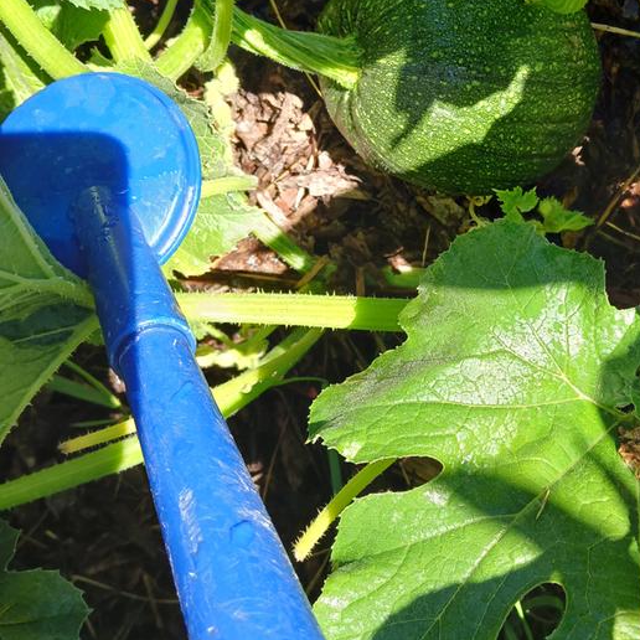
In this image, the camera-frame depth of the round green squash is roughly 1.024 metres.
